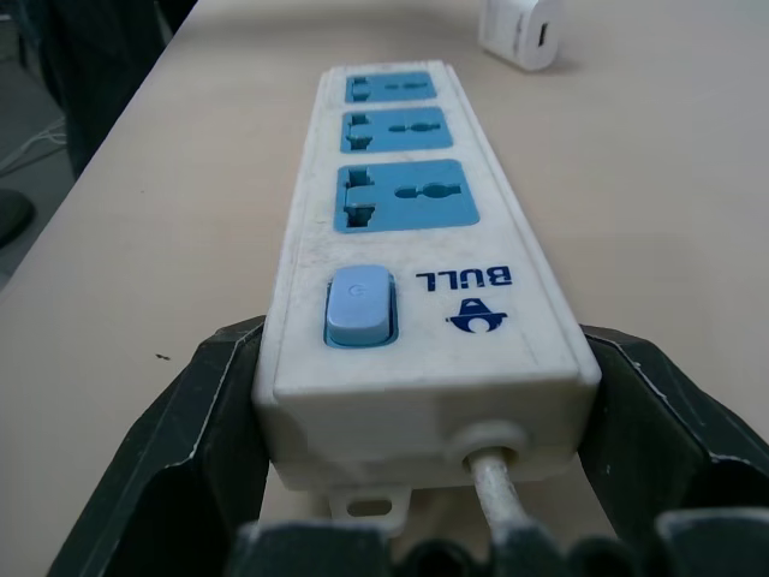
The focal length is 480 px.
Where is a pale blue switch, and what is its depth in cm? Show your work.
Position in the image: (358, 313)
Opposite edges: (327, 305), (391, 305)
Apparent span = 391 - 327 = 64 px
Real span: about 1.1 cm
Distance from the camera = focal length * real span / apparent span = 480 * 1.1 / 64 = 8.2 cm
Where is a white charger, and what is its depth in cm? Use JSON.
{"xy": [519, 30], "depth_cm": 25.0}
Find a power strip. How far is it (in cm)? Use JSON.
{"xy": [423, 341], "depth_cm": 7.7}
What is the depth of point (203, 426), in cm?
6.1
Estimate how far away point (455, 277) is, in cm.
9.0
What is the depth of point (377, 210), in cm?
11.1
